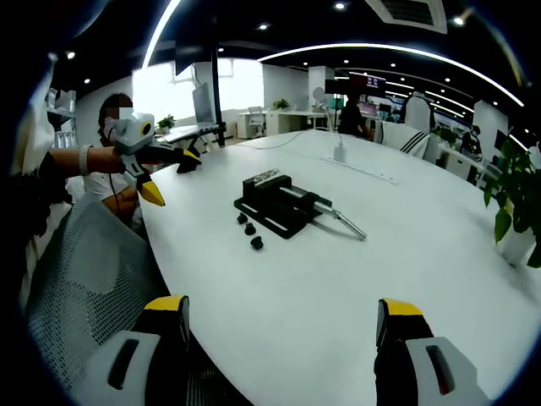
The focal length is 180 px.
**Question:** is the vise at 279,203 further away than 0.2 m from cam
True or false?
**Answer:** True.

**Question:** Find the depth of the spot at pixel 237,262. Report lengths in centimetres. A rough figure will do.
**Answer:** 24 cm.

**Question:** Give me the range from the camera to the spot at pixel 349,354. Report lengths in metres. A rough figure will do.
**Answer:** 0.13 m.

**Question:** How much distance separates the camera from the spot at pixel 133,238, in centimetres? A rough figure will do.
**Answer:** 23 cm.

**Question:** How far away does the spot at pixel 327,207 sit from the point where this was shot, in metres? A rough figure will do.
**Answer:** 0.27 m.

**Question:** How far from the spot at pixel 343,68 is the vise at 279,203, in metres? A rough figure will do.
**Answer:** 6.20 m.

